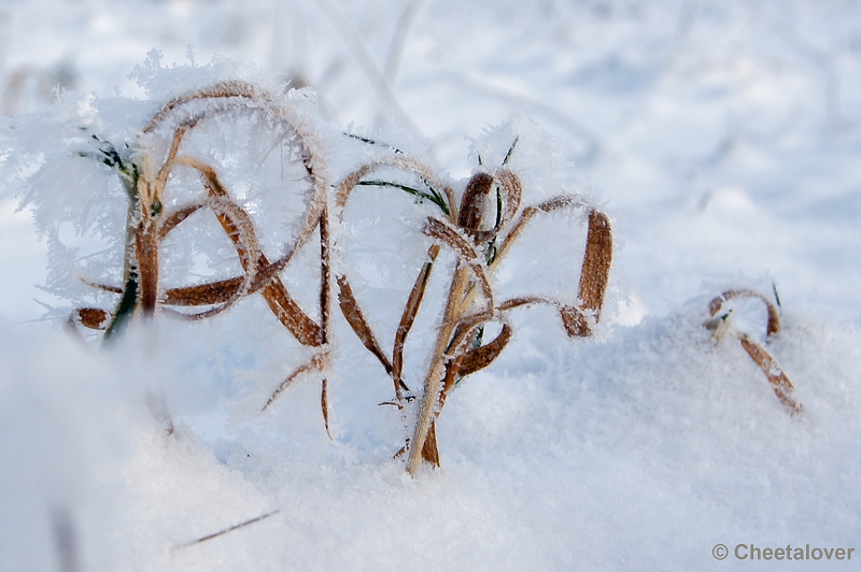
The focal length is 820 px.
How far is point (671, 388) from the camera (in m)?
0.233
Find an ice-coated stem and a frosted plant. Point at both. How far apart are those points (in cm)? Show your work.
Ice-coated stem: at (437, 366), depth ≈ 17.6 cm
Frosted plant: at (231, 236), depth ≈ 16.2 cm
Gap across the image ≈ 4.9 cm
Depth gap = 17.6 - 16.2 = 1.4 cm
Total distance = √(gap across the image² + depth gap²) = √(4.9² + 1.4²) = 5.1 cm
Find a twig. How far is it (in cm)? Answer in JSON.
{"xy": [227, 530], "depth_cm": 15.3}
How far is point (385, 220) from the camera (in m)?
0.186
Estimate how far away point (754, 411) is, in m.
0.226
